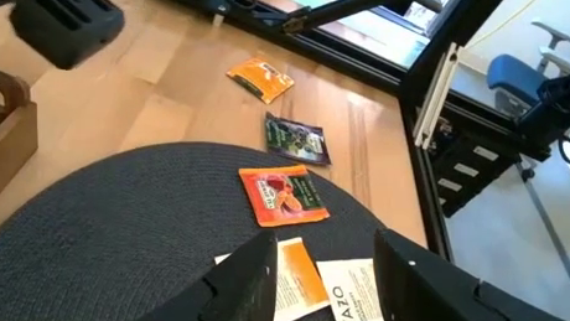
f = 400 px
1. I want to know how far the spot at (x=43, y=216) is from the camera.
28.2 centimeters
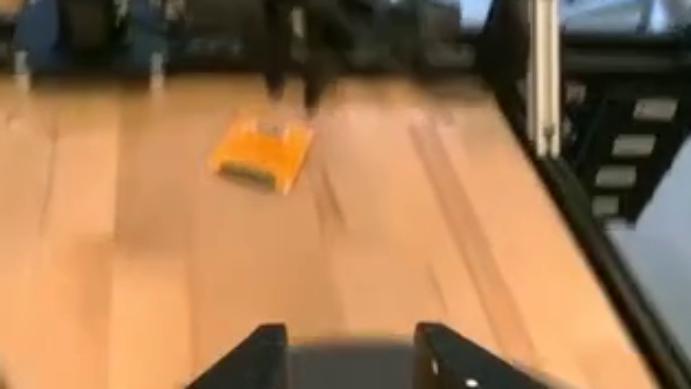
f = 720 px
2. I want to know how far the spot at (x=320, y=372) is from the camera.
41.1 centimeters
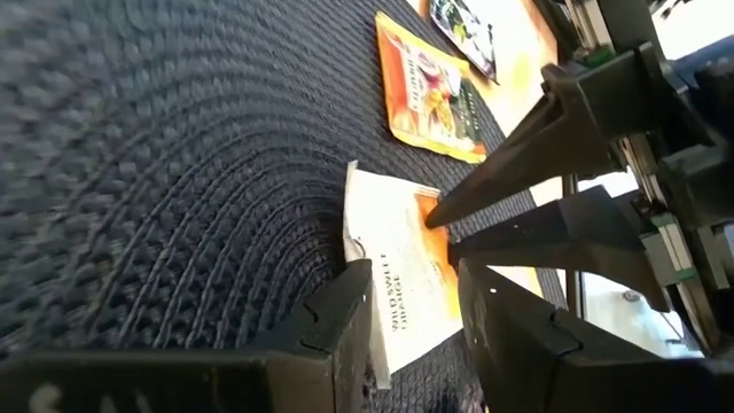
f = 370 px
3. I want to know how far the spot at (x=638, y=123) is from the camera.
11.1 centimeters
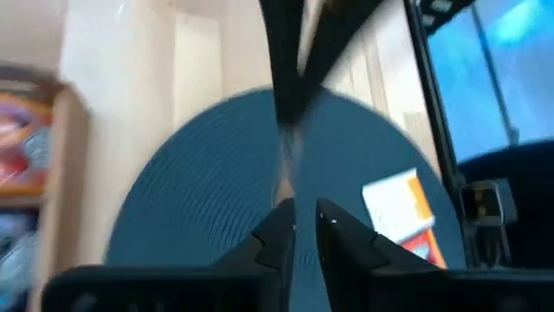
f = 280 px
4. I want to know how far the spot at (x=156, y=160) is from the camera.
25.3 centimeters
